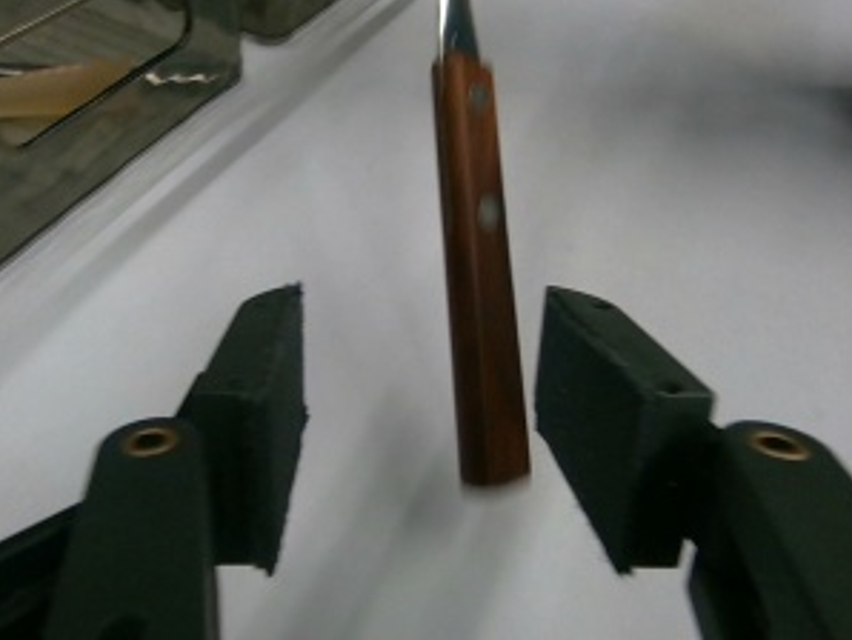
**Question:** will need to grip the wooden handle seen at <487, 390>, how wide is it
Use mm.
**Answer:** 12 mm.

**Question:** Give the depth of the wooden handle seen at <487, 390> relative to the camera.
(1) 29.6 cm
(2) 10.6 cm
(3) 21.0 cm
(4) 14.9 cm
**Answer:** 2

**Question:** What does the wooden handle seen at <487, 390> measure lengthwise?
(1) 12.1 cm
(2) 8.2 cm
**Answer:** 2

